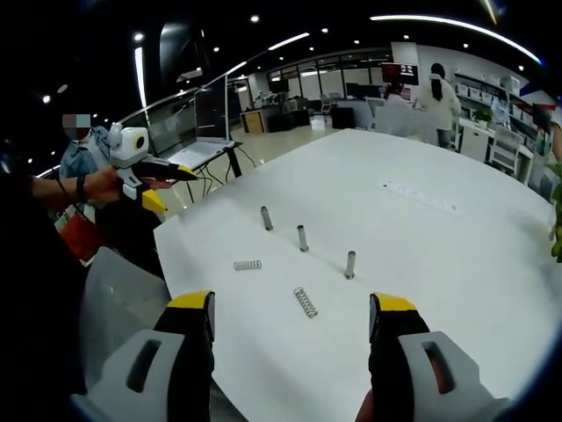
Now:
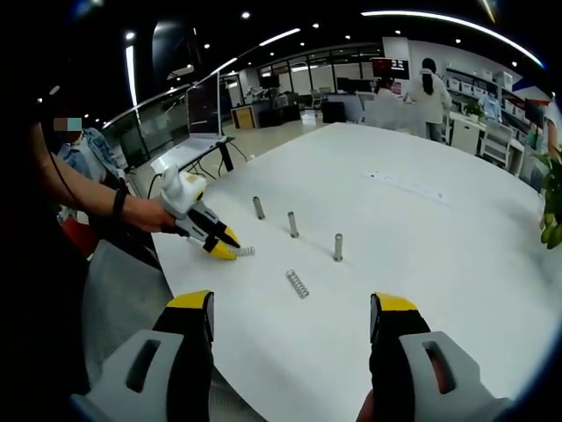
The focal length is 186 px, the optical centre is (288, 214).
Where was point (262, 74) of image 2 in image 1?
[271, 78]
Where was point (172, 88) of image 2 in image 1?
[181, 91]
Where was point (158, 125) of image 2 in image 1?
[167, 127]
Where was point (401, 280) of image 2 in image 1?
[414, 299]
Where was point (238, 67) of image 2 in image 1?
[247, 71]
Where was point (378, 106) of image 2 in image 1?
[387, 112]
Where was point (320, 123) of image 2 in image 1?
[329, 129]
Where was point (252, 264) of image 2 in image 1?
[258, 278]
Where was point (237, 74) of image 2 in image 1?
[246, 78]
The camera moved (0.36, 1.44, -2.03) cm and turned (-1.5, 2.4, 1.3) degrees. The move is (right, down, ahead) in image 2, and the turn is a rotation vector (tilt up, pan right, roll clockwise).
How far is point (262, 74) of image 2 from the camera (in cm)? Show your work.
Same point in image 1: (271, 78)
Lens distortion: too large to triangulate
Depth: about 494.9 cm
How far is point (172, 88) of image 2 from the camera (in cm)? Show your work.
Same point in image 1: (181, 91)
Lens distortion: too large to triangulate
Depth: about 411.9 cm
